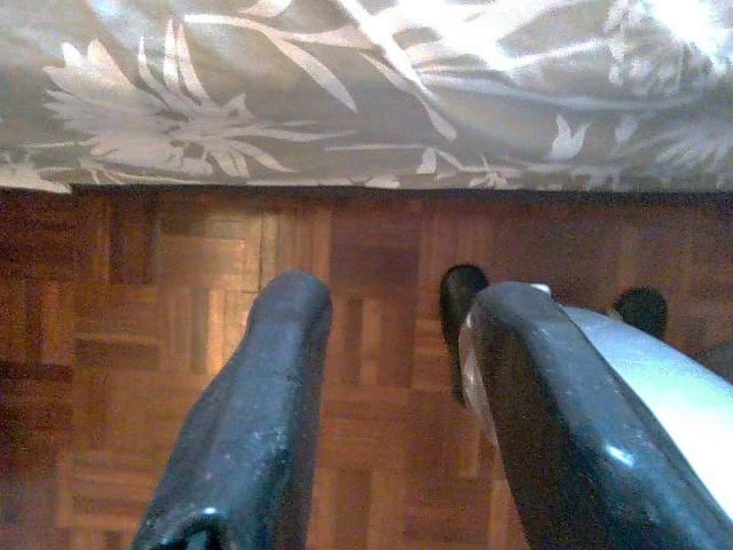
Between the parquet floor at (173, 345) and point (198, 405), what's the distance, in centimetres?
67.3
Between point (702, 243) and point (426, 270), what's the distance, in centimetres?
38.5
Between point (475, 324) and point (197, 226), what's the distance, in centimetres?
62.0
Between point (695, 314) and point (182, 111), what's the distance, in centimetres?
70.5
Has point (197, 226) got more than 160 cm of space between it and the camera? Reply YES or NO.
NO.
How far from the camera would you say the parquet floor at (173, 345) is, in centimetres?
67.4
